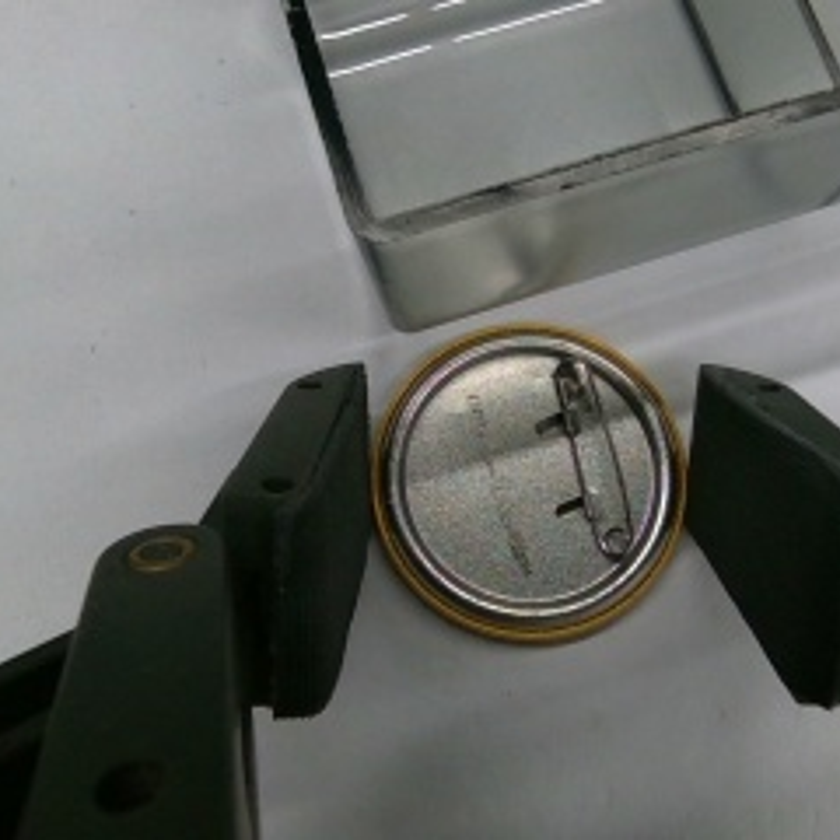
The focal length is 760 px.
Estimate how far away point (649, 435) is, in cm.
10.9
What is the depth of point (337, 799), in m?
0.103
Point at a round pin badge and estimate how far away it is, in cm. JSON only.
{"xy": [526, 474], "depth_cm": 10.9}
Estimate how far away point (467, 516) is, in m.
0.107
